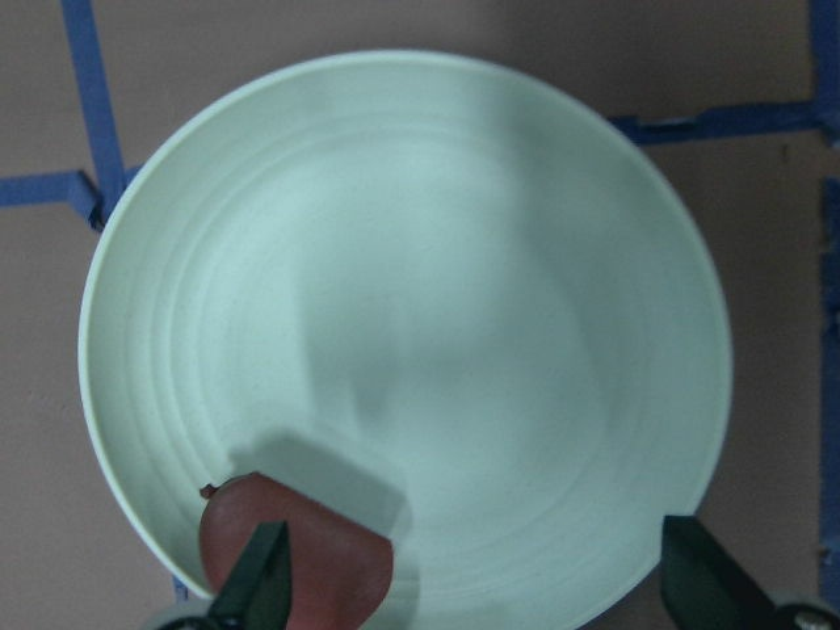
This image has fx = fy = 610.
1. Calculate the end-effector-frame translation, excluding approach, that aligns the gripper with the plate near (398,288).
2.1 cm left, 6.2 cm up
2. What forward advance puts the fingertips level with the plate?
5.0 cm
